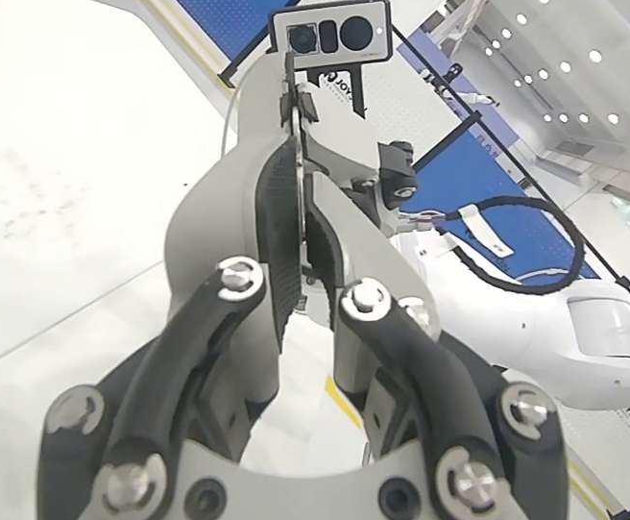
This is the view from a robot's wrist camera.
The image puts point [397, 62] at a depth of two hundred ninety-seven centimetres.
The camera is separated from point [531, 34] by six hundred thirty-one centimetres.
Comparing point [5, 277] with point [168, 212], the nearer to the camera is point [5, 277].
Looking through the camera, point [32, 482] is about twenty-four centimetres away.
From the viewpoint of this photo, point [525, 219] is three hundred fifteen centimetres away.
